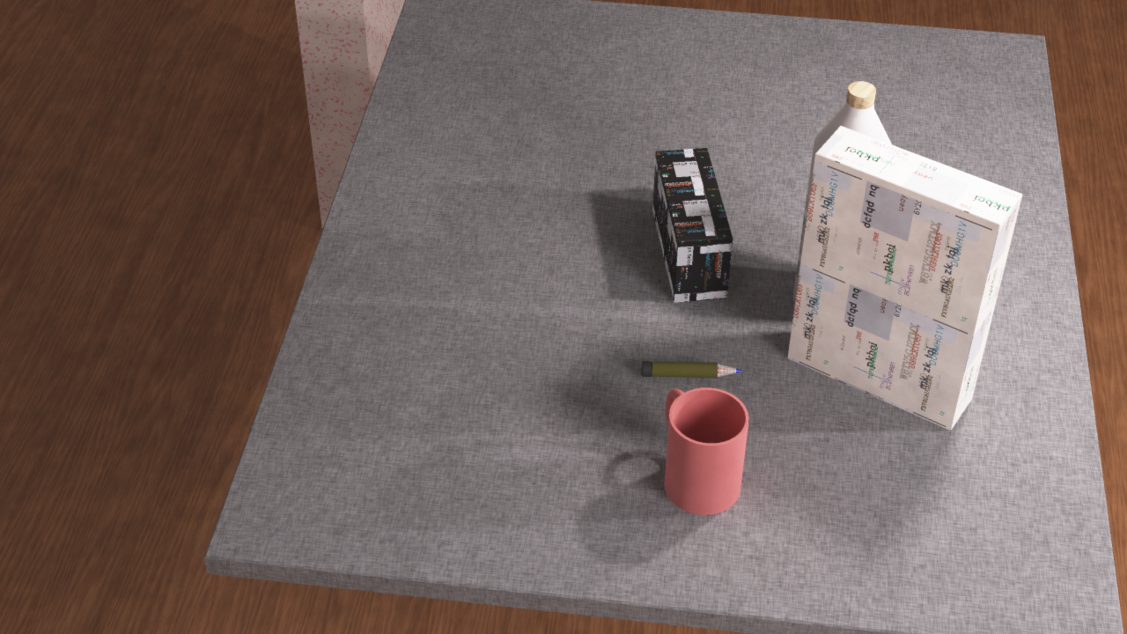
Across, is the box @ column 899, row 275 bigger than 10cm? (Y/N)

Y

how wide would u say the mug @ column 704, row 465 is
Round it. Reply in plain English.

Somewhere near 8cm.

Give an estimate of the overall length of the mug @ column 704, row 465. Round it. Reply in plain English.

It comes to about 14cm.

